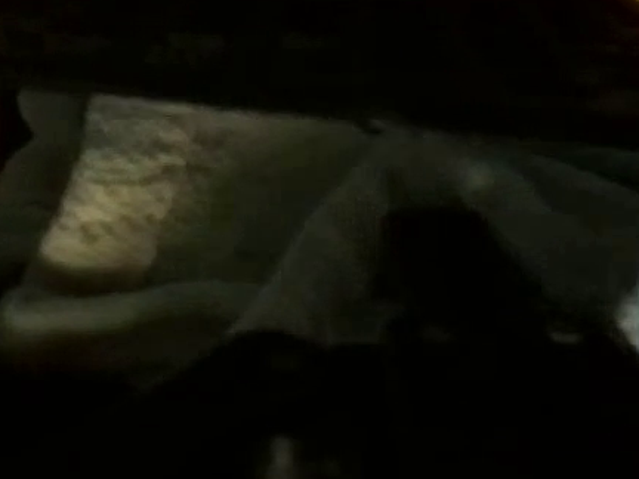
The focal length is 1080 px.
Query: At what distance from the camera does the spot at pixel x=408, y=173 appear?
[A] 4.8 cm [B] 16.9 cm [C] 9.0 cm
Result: [B] 16.9 cm
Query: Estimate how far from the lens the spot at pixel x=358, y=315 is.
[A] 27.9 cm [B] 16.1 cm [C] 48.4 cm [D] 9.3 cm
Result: [B] 16.1 cm
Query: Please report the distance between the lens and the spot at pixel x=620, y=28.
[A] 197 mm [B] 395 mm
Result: [A] 197 mm
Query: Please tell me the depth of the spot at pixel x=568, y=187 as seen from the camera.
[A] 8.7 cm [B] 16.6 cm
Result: [B] 16.6 cm
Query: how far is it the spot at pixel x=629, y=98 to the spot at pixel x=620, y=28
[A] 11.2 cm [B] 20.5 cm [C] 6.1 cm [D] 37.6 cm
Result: [C] 6.1 cm
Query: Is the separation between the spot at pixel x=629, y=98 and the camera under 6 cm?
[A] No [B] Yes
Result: [A] No
